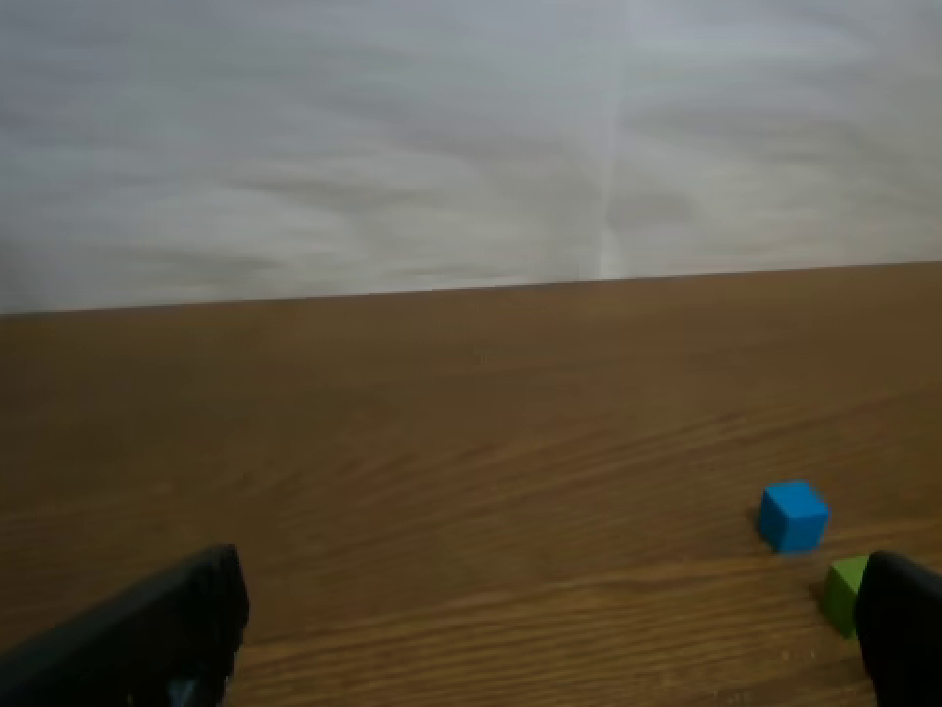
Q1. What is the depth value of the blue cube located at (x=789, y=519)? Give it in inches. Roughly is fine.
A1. 14 in

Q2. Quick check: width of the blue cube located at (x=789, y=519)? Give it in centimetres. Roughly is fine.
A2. 3 cm

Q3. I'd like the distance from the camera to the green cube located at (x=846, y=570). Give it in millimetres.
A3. 312 mm

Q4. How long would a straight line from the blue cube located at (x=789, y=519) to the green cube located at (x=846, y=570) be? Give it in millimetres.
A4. 39 mm

